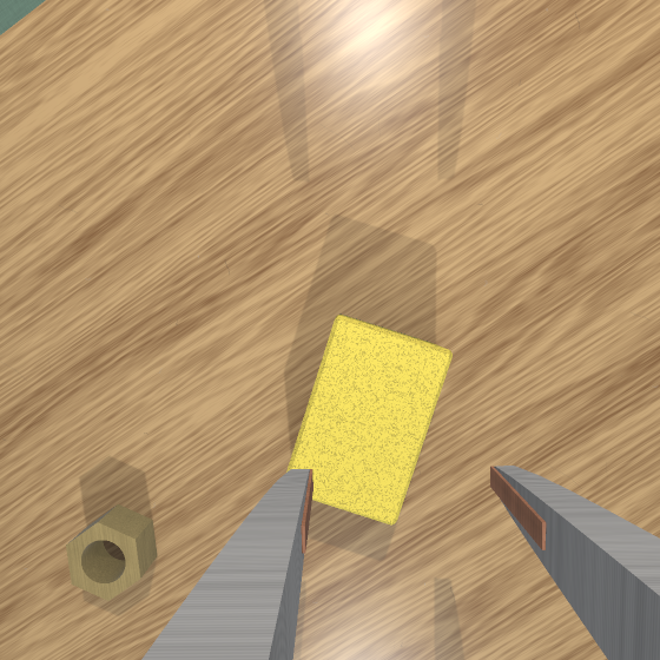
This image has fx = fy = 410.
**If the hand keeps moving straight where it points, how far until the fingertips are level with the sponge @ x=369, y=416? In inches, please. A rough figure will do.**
2 in

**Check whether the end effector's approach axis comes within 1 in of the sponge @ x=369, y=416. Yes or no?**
Yes

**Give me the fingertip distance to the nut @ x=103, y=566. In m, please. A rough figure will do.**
0.19 m

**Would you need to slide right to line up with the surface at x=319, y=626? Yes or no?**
No

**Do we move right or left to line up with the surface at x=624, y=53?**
Right

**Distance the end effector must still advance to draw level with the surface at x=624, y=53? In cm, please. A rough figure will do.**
9 cm

